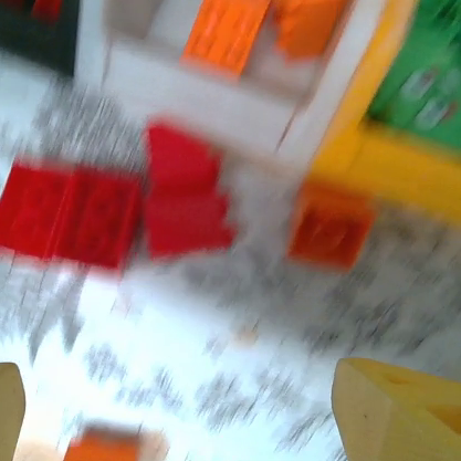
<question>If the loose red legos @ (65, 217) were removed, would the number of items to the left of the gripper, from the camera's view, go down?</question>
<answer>yes</answer>
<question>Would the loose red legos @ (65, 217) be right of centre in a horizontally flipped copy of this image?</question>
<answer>yes</answer>
